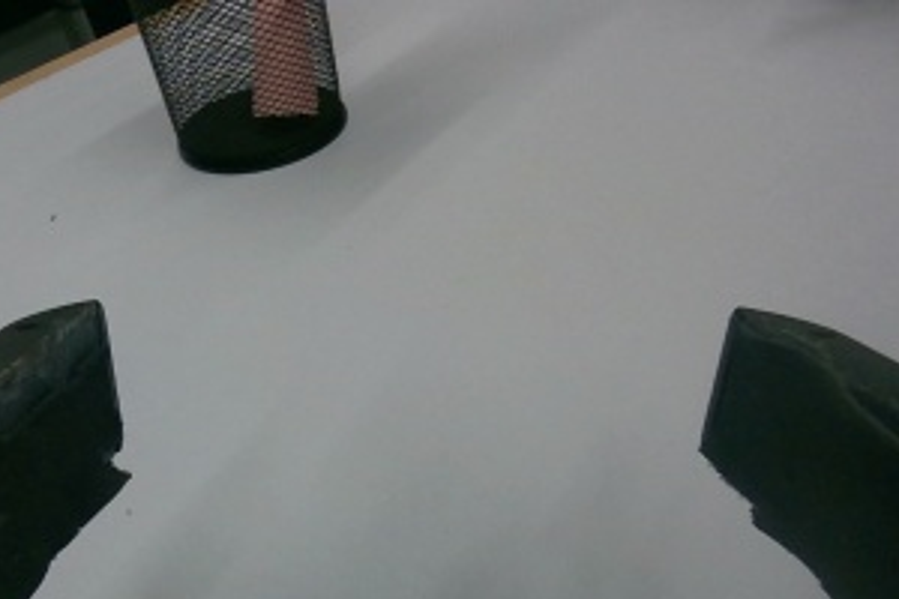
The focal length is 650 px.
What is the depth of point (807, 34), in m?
0.318
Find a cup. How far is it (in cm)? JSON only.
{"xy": [247, 79], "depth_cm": 28.8}
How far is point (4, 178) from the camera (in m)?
0.329
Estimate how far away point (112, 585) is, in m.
0.150
